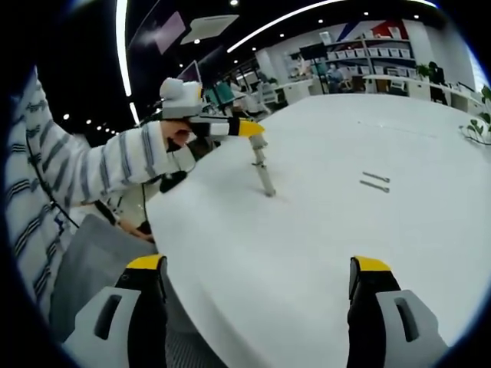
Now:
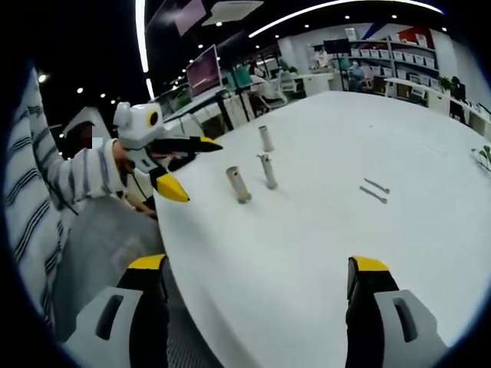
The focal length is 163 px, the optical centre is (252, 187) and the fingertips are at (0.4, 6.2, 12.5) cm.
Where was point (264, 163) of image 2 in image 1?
[260, 170]
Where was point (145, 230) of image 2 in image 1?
[141, 250]
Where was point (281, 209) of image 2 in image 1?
[283, 214]
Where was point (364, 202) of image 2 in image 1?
[364, 195]
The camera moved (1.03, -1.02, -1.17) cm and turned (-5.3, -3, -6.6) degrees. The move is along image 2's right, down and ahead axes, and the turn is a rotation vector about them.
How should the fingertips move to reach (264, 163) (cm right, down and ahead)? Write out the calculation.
Match in image 1: (260, 170)
Lens distortion: small
With the camera's turn undone = (260, 170) rotated by (5.3, 3, 6.6) degrees = (272, 156)
Shift in x = 272 - 264 = 8 px, too small to triangulate
Depth by eye ≈ 25.4 cm
Right of the camera = (x - centre x) · depth / focal length = (264 - 252) · 25.4 / 163 = 1.9 cm
Down from the camera = (y - centre y) · depth / focal length = (163 - 187) · 25.4 / 163 = -3.7 cm
From the fingertips = (right, down, depth) - fingertips = (1.9, -3.7, 25.4) - (0.4, 6.2, 12.5) = (1.5, -9.9, 12.9) cm
Between the fingers? no
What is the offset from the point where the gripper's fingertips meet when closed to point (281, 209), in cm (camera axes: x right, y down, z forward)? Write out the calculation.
Match in image 1: (283, 214)
Lens distortion: small
With the camera's turn undone = (283, 214) rotated by (5.3, 3, 6.6) degrees = (289, 203)
Shift in x = 289 - 281 = 8 px, too small to triangulate
Depth by eye ≈ 24.1 cm
Right of the camera = (x - centre x) · depth / focal length = (281 - 252) · 24.1 / 163 = 4.3 cm
Down from the camera = (y - centre y) · depth / focal length = (209 - 187) · 24.1 / 163 = 3.3 cm
From the fingertips = (right, down, depth) - fingertips = (4.3, 3.3, 24.1) - (0.4, 6.2, 12.5) = (3.9, -2.9, 11.6) cm
Between the fingers? no
